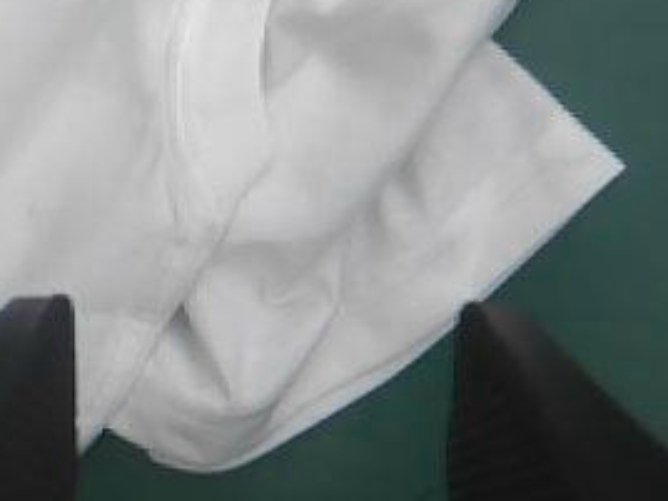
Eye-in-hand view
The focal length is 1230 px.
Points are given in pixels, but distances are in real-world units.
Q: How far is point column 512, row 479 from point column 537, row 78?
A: approximately 9.0 in
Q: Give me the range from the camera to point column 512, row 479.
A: approximately 4.1 in
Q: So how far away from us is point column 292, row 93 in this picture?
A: approximately 12.5 in
